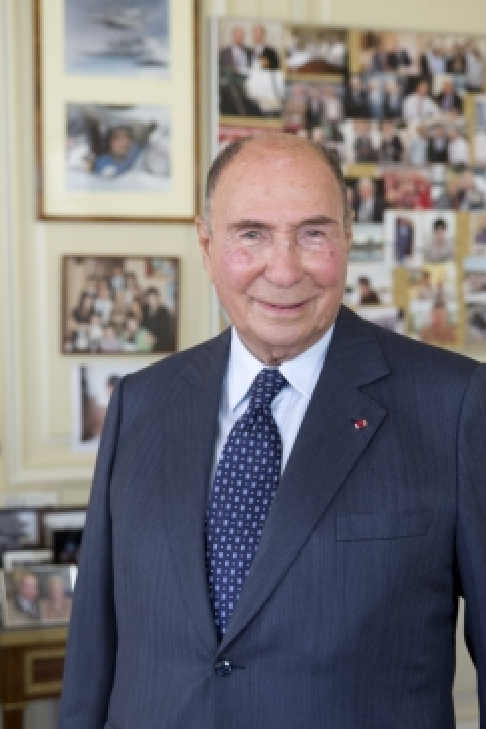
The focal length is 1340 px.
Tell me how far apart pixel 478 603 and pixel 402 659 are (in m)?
0.12

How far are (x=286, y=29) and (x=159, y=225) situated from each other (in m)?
0.74

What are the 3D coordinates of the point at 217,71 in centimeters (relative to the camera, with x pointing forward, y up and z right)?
(413, 89, -8)

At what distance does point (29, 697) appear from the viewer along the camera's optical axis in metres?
3.46

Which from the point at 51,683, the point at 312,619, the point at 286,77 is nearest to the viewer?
the point at 312,619

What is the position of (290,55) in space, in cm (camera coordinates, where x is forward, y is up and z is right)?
(423, 96, 15)

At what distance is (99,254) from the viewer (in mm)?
4058

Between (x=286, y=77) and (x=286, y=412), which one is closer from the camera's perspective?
(x=286, y=412)

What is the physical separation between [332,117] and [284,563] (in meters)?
2.89

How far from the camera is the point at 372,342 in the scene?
1.81 m

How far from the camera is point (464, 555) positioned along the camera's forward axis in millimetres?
1673

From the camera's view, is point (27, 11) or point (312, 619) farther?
point (27, 11)

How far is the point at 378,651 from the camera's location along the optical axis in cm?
163

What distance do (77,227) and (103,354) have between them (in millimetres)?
385

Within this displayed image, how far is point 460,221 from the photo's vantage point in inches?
176

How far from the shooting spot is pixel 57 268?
4.02 metres

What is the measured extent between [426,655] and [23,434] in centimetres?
248

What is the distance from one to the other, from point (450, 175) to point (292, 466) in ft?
9.64

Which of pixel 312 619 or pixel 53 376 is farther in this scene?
pixel 53 376

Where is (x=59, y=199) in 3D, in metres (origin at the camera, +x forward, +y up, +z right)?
(4.00, 0.49, -0.54)

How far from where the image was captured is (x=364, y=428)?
171 centimetres

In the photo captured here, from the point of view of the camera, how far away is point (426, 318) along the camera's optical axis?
4437mm

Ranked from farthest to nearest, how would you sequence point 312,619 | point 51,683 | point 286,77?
1. point 286,77
2. point 51,683
3. point 312,619
